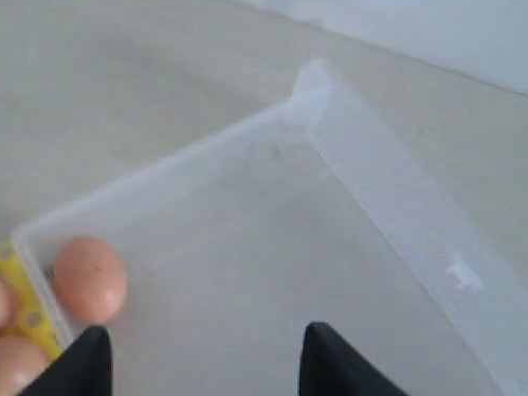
1. The lone egg @ [91, 277] is on the left or the right of the end effector?
Left.
2. how far till the fingertips are even with the lone egg @ [91, 277]
~6.9 inches.
